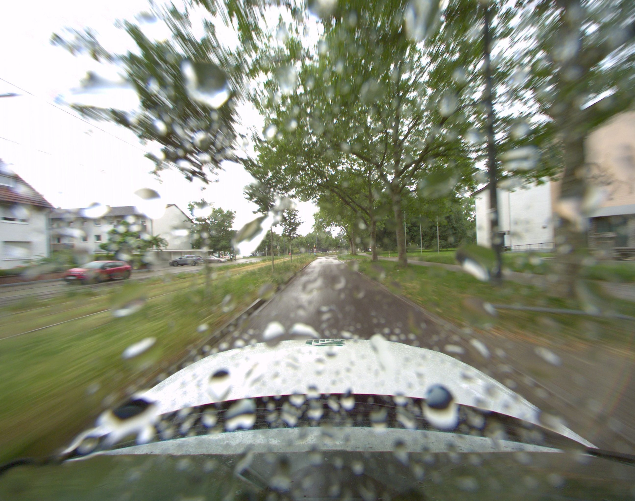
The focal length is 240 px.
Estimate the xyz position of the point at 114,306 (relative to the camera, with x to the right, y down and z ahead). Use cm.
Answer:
(-697, 192, 800)

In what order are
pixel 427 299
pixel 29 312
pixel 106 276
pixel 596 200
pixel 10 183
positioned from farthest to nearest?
pixel 596 200, pixel 10 183, pixel 106 276, pixel 29 312, pixel 427 299

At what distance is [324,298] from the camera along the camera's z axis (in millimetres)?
7538

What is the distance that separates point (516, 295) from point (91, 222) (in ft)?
192

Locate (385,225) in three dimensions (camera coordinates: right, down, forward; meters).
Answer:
(13.48, -4.93, 50.32)

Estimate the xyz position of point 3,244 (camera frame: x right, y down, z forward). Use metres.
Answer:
(-24.18, -0.39, 18.01)

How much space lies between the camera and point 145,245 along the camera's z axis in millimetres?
25525

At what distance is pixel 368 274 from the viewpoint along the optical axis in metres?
14.2

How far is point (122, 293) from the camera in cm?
1054

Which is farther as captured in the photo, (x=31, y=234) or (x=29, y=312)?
(x=31, y=234)

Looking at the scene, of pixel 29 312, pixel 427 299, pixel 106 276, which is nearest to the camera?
pixel 427 299

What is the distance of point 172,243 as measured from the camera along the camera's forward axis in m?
46.6

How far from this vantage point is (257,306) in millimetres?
6450

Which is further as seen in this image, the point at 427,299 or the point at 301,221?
the point at 301,221

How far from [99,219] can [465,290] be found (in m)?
56.0

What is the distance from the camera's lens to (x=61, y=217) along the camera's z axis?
41597 mm

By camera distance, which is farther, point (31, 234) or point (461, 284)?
point (31, 234)

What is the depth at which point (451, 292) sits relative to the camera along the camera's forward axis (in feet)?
23.9

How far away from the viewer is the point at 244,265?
30.7 m

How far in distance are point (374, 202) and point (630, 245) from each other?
2490cm

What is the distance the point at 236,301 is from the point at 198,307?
1.19 m

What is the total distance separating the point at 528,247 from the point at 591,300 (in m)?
30.1

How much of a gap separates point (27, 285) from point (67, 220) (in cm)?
3803
